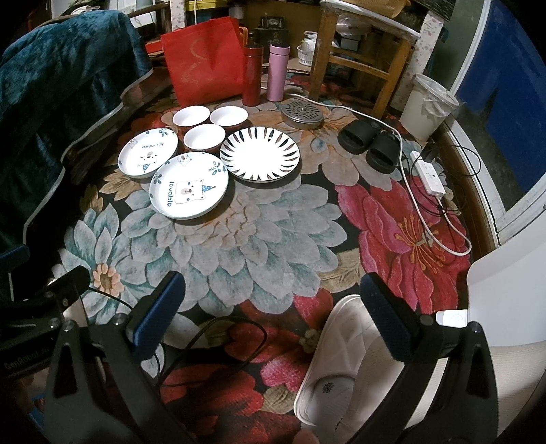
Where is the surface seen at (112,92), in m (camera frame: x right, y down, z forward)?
(-0.424, -0.338, 0.368)

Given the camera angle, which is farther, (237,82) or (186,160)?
(237,82)

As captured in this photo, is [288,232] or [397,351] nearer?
[397,351]

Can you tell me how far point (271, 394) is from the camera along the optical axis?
0.880ft

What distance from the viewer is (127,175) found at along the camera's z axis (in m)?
0.429

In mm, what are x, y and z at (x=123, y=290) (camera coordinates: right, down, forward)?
(-296, 148, 329)

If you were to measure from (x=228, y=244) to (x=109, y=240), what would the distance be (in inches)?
11.44

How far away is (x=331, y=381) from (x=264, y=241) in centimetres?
29.0

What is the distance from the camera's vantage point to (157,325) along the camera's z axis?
0.250 feet

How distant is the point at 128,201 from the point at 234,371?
1.462 feet

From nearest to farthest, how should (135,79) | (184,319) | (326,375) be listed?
1. (326,375)
2. (184,319)
3. (135,79)

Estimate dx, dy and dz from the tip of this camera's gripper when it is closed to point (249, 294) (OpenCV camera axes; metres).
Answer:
(-0.038, 0.104, 0.232)

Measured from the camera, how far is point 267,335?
325 millimetres

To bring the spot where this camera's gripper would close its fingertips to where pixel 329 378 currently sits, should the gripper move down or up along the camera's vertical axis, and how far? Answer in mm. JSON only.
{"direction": "down", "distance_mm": 208}

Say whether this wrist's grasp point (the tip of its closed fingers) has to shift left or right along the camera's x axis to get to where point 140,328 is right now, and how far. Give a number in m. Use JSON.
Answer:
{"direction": "left", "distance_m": 0.053}

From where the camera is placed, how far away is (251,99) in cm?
64.0

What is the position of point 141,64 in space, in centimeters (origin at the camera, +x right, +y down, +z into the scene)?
(-39.7, -47.1, 42.3)

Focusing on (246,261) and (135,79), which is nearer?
(246,261)

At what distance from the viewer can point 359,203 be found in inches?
19.18

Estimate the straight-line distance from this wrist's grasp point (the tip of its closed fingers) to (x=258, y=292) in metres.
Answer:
0.257

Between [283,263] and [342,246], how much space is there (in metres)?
0.134

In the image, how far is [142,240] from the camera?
15.38 inches

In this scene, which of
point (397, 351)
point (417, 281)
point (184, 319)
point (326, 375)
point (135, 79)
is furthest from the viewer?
point (135, 79)

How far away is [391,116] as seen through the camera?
2.461ft

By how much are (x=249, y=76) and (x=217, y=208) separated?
0.452m

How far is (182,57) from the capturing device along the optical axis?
0.452 metres

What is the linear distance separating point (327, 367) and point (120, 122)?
0.931 m
